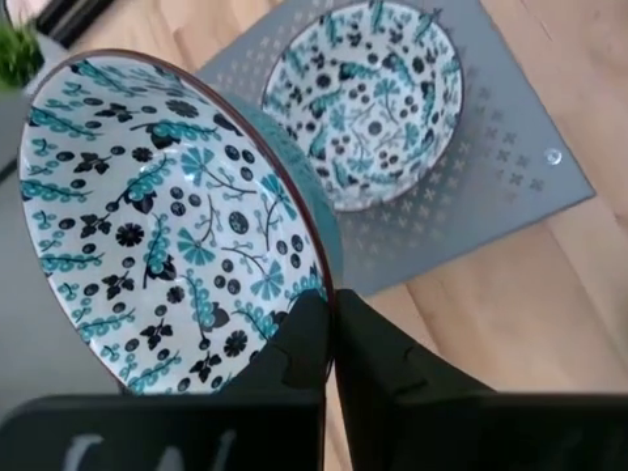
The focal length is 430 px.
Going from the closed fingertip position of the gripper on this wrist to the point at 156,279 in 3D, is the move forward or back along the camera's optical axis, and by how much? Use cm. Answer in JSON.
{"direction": "forward", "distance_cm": 5.7}

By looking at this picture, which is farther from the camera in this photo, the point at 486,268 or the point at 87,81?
the point at 486,268

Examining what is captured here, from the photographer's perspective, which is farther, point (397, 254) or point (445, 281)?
point (445, 281)

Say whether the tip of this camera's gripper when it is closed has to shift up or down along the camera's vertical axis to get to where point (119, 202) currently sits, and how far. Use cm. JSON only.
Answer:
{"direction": "up", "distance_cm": 3.3}

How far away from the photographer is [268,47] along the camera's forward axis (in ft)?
1.079

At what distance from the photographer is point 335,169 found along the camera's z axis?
11.05 inches

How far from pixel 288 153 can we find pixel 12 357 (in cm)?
257.4

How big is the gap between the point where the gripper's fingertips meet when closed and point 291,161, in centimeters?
4.0

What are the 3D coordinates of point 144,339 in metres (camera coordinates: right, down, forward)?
(-0.065, 0.040, 0.159)

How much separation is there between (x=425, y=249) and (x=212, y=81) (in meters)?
0.221

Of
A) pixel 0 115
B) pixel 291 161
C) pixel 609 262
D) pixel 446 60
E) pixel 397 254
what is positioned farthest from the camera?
pixel 0 115

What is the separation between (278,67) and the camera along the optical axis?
257mm

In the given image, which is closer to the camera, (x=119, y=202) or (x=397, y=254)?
(x=119, y=202)

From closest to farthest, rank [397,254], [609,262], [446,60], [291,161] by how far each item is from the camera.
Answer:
[291,161] → [446,60] → [397,254] → [609,262]

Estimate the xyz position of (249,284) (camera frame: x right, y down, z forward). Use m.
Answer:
(-0.024, 0.018, 0.157)

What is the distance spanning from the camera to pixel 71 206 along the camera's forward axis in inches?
5.89

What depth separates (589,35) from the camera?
1.243ft

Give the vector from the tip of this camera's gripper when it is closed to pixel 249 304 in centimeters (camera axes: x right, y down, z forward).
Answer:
(-2.9, 0.5, 4.6)

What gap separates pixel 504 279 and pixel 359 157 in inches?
8.29

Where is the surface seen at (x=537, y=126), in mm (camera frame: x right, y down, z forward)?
(131, -64, 254)

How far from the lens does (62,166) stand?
0.142 m

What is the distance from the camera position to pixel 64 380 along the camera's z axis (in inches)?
75.42

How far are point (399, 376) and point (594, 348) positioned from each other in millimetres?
386

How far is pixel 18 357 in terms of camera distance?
204.6 cm

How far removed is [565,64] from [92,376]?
2060mm

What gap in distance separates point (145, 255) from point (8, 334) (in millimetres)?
2492

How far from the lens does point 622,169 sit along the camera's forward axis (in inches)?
14.41
